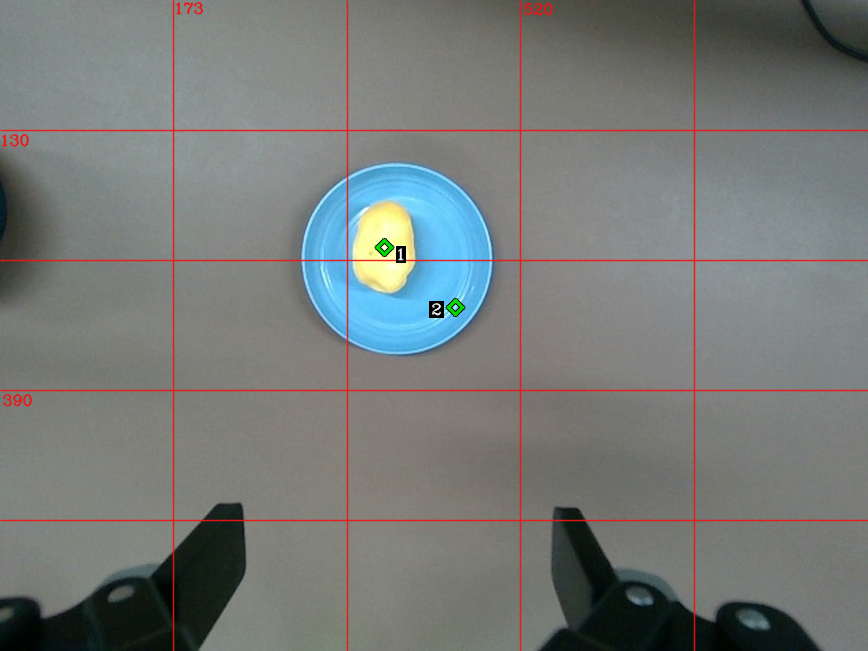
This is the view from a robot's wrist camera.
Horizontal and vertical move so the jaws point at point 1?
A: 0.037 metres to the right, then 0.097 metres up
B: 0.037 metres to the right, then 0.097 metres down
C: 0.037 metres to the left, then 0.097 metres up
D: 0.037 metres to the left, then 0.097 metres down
C
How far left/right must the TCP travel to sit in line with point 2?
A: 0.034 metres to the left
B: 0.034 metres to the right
B
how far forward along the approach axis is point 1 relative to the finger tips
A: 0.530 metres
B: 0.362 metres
B
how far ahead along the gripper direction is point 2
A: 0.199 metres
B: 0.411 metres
B
